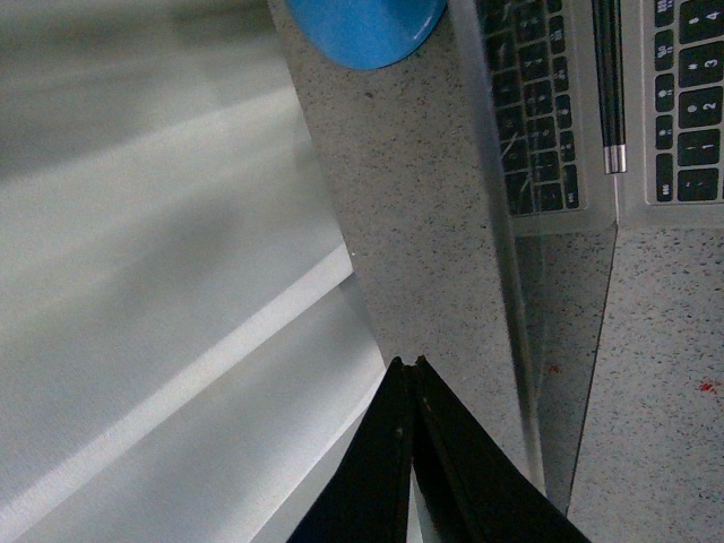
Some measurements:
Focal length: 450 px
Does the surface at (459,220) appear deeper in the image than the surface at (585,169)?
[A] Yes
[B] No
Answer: A
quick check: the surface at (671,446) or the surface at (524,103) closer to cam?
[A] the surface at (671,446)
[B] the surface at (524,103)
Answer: B
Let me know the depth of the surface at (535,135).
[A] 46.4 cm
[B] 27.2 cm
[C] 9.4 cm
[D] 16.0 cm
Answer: B
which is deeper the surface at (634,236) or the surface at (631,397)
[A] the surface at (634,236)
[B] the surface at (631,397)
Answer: B
